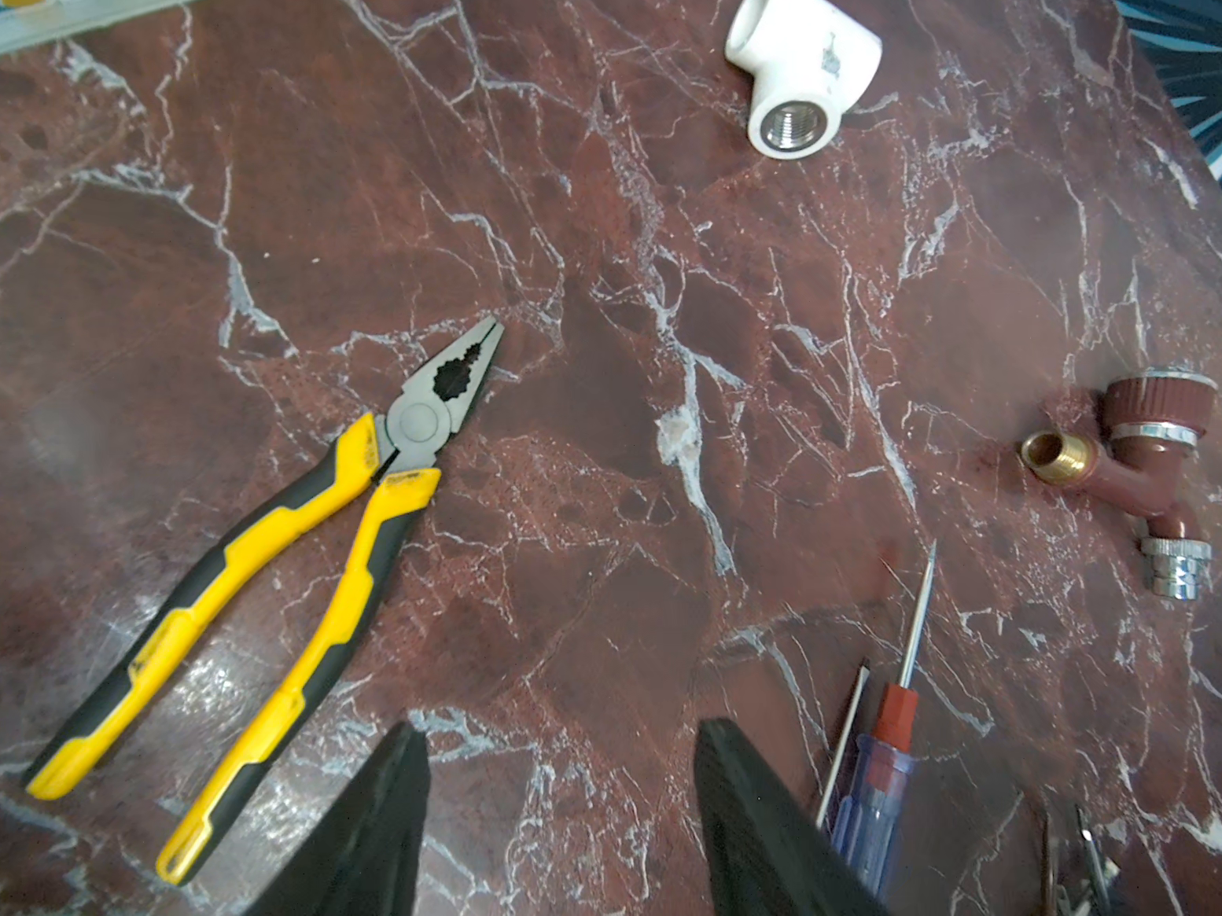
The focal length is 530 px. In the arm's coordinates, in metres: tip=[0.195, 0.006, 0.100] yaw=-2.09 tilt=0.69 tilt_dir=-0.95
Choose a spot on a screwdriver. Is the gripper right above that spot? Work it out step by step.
Screwdriver: pixel (874, 803)
Going straight down, the gripper lands at: (471, 639)
Error right in the picture ≈ 0.154 m
Error up in the picture ≈ -0.064 m
Picture right, in the arm's axes = (cos(yaw), sin(yaw)) = (cos(-2.09), sin(-2.09)) = (-0.496, -0.868)
Picture up, in the arm's axes = (-sin(yaw), cos(yaw)) = (0.868, -0.496)
Move = error right × picture right + error up × picture up = 0.154 × (-0.496, -0.868) + (-0.064) × (0.868, -0.496) = (-0.132, -0.102) m
Goal = tip + move = (0.195, 0.006) + (-0.132, -0.102) = (0.063, -0.096) m
Length of the move = √((-0.132)² + (-0.102)²) = 0.167 m
Lined up (within 0.02 m)? 0.167 ≥ 0.02, so no
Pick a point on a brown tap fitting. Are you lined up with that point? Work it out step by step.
Brown tap fitting: pixel (1157, 406)
Going straight down, the gripper lands at: (471, 639)
Error right in the picture ≈ 0.337 m
Error up in the picture ≈ 0.091 m
Picture right, in the arm's axes = (cos(yaw), sin(yaw)) = (cos(-2.09), sin(-2.09)) = (-0.496, -0.868)
Picture up, in the arm's axes = (-sin(yaw), cos(yaw)) = (0.868, -0.496)
Move = error right × picture right + error up × picture up = 0.337 × (-0.496, -0.868) + 0.091 × (0.868, -0.496) = (-0.088, -0.338) m
Goal = tip + move = (0.195, 0.006) + (-0.088, -0.338) = (0.107, -0.332) m
Length of the move = √((-0.088)² + (-0.338)²) = 0.349 m
Lined up (within 0.02 m)? 0.349 ≥ 0.02, so no
